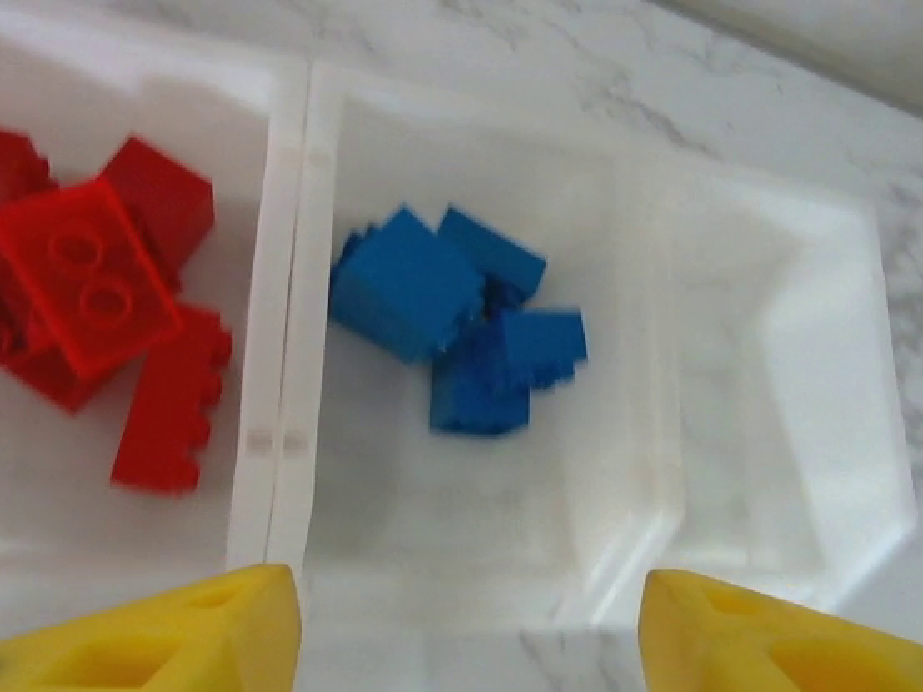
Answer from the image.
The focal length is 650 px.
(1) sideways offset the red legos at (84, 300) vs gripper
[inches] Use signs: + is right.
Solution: -4.4
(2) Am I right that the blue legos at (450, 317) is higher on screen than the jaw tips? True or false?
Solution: true
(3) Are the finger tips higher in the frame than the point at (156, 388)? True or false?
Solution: false
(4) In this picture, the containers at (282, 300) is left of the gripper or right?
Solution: left
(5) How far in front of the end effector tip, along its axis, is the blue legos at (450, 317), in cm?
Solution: 13.5
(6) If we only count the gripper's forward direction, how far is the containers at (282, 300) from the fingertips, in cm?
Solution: 10.9
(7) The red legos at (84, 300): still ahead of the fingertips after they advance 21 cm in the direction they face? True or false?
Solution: false
